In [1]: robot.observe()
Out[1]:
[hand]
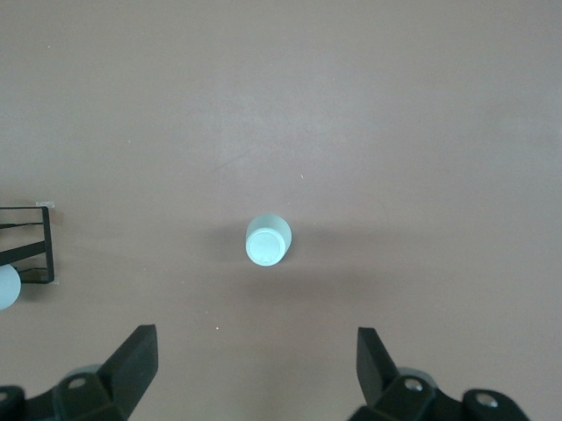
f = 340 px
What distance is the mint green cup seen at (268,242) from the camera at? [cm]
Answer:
47.6 centimeters or so.
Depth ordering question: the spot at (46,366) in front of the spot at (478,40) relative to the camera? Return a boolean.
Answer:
False
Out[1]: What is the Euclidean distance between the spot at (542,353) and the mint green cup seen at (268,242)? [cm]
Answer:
The distance is about 51.8 centimeters.
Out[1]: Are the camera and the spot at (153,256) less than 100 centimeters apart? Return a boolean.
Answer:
True
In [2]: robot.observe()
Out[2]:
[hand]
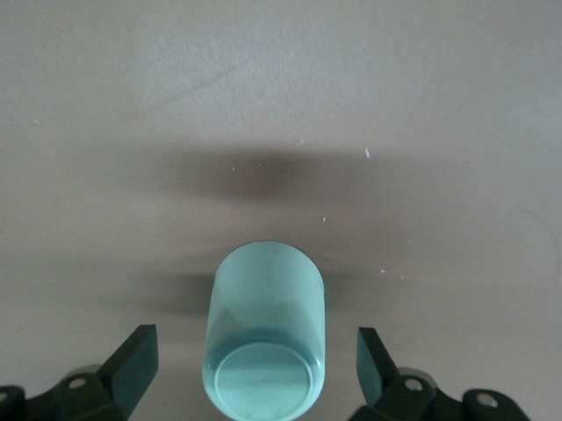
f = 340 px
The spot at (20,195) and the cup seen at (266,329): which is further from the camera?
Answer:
The spot at (20,195) is farther.
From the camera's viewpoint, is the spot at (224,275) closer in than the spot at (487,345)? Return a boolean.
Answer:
True
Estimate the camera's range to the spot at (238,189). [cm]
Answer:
21.0 centimeters, roughly.
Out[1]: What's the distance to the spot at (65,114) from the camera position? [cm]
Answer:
The depth is 54.7 centimeters.
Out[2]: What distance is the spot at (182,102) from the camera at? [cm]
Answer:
It's 19.6 centimeters away.
